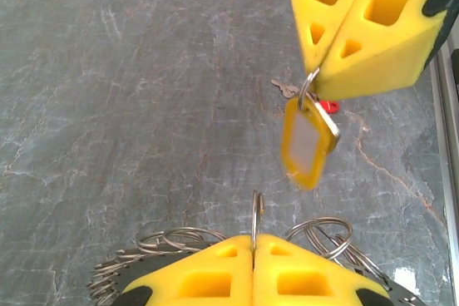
At a constant speed, which of the yellow key near (306, 142) or the small bare metal key near (279, 86) would the camera reach later if heading straight for it? Answer: the small bare metal key
If each object's y is its pixel distance from the top edge of the image, which is farther from zero, the small bare metal key near (279, 86) or the yellow key near (306, 142)? Answer: the yellow key
